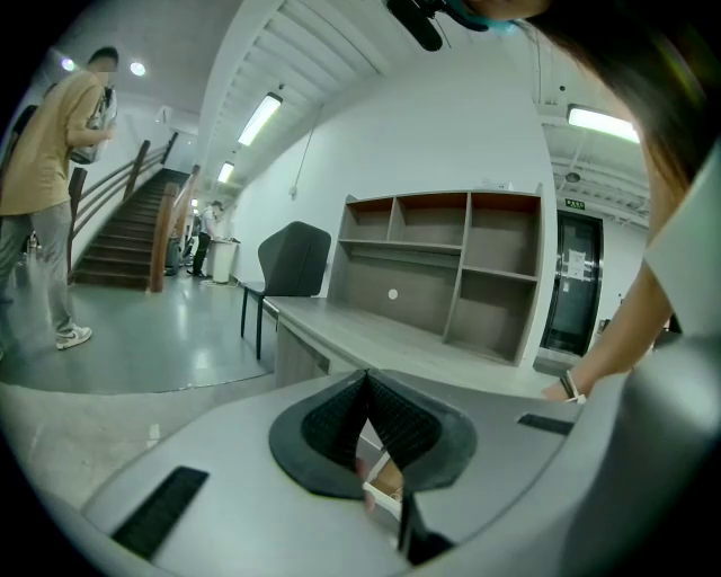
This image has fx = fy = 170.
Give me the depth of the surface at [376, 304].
867 mm
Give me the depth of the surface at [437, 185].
688 mm
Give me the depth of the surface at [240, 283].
2562 mm
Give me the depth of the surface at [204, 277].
2505 mm
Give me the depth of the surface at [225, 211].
3488 mm
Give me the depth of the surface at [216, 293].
1904 mm
